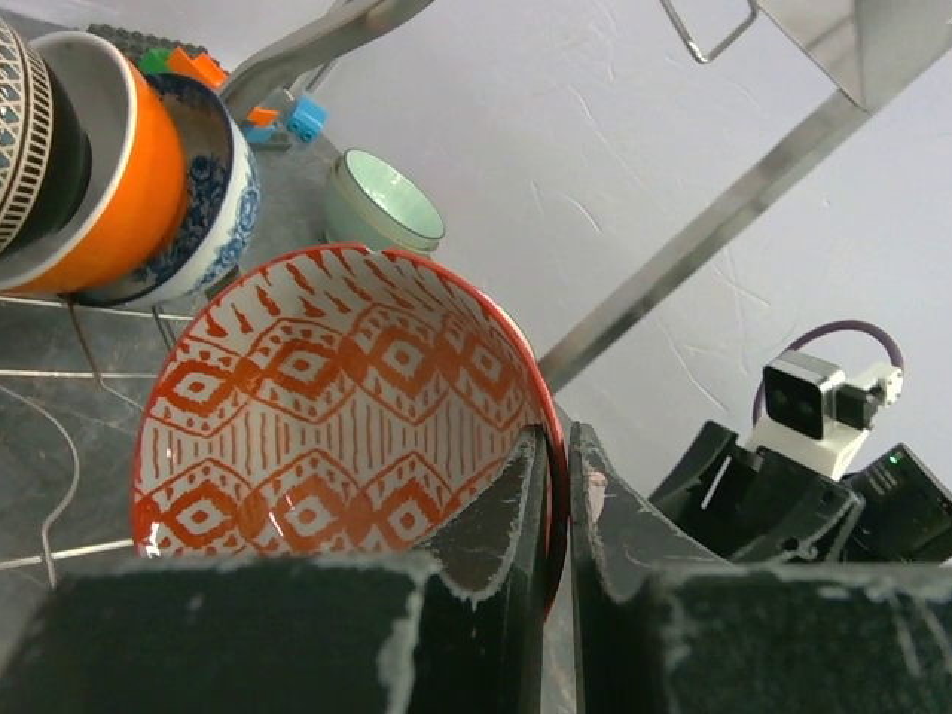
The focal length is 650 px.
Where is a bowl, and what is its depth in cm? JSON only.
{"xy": [133, 207], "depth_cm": 25.8}
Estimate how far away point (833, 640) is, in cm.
3.2
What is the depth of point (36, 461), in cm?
28.0
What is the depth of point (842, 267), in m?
0.677
